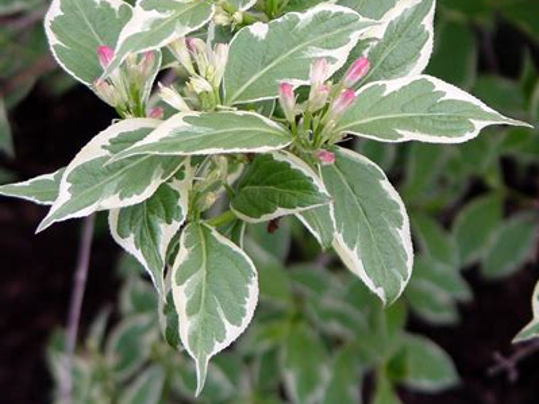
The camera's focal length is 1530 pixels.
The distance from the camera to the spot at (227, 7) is 61.4 cm.
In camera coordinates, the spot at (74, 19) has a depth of 64.3 cm.
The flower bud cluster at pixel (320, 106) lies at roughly 58.9 cm from the camera.
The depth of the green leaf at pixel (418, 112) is 59.1 cm.
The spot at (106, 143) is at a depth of 59.1 cm.
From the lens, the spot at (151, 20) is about 58.4 cm away.
